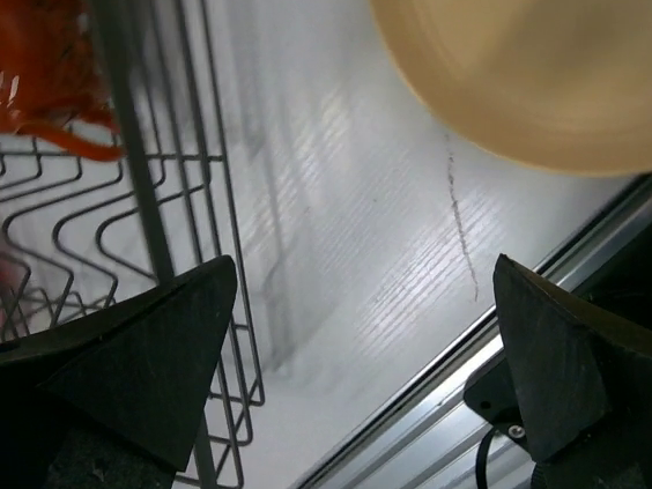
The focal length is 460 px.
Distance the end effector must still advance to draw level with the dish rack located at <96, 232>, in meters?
That'd be 0.105 m.
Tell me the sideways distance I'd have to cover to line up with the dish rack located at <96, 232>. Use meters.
Should be 0.190 m to the left.
